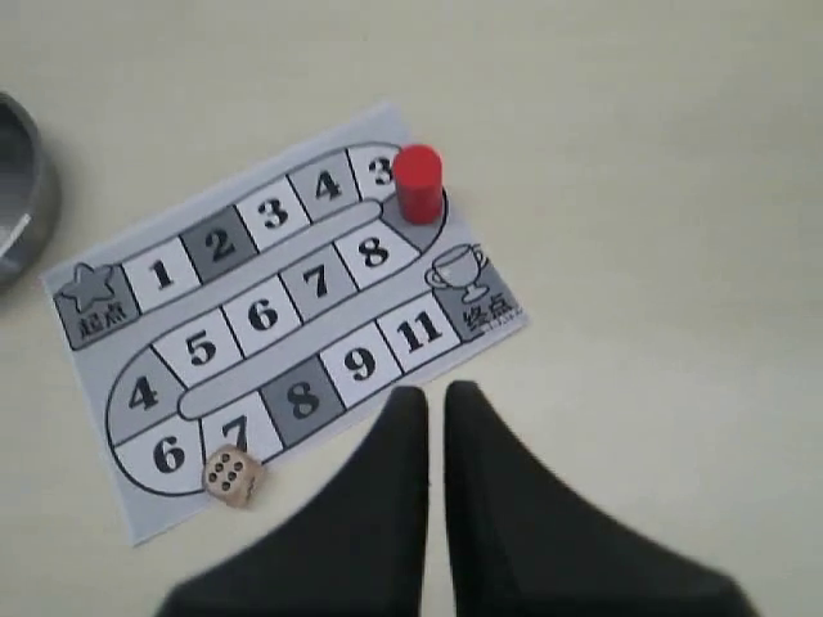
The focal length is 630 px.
In this photo, of the board and the die, the one closer to the camera is the die.
Edge to edge, the die spans 3.6 centimetres.
Measured across, the board comes to 29.3 centimetres.
From where the picture was taken, the plain red disc is about 42.7 centimetres away.
The estimated width of the plain red disc is 3.0 centimetres.
